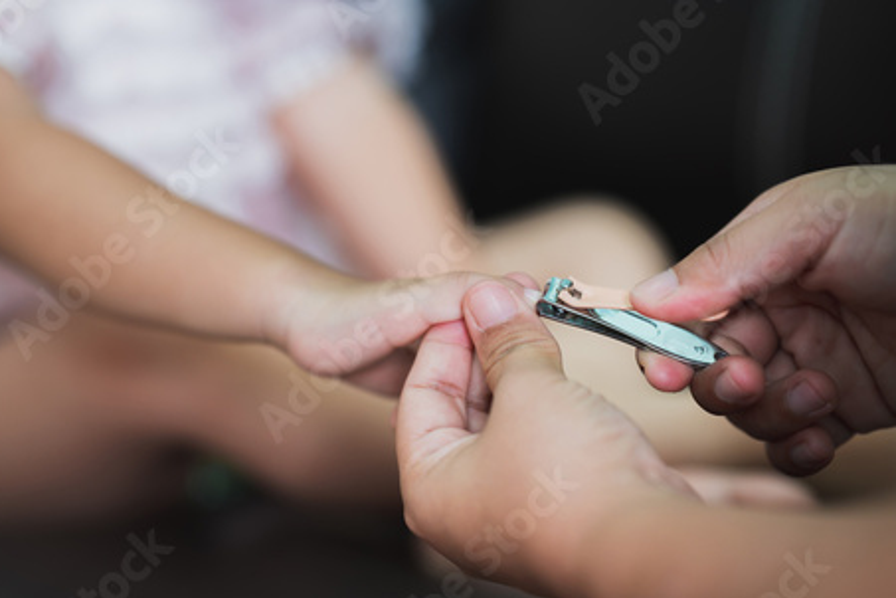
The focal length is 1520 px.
the surface at (262, 139) behind the metal nail clipper at (622, 321) (depth) (millimetres) = 219
the surface at (760, 125) behind the surface at (580, 565) (depth) (millimetres) = 267
the surface at (275, 50) depth (millimetres) = 671
the surface at (760, 125) distance from the metal nail clipper at (622, 321) (millimetres) = 251
